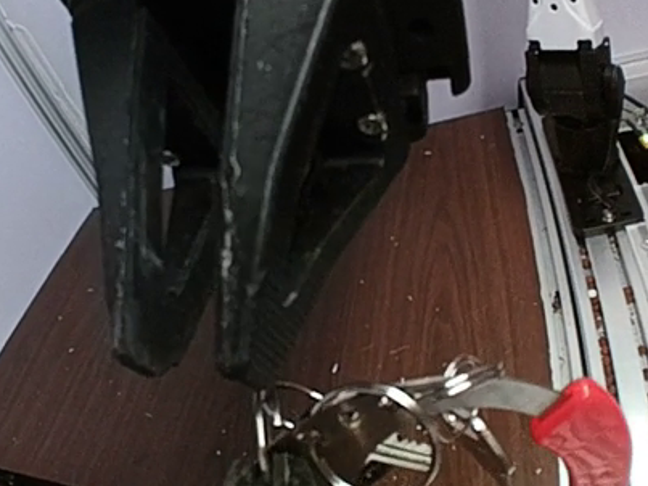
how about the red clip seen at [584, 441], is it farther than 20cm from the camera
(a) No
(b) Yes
(a)
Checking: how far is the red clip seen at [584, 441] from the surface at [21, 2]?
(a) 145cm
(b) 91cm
(b)
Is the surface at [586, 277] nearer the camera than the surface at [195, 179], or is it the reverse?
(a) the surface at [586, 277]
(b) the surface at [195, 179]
(b)
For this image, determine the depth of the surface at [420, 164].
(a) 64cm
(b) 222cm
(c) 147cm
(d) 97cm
(a)
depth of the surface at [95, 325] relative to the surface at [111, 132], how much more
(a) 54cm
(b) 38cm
(a)
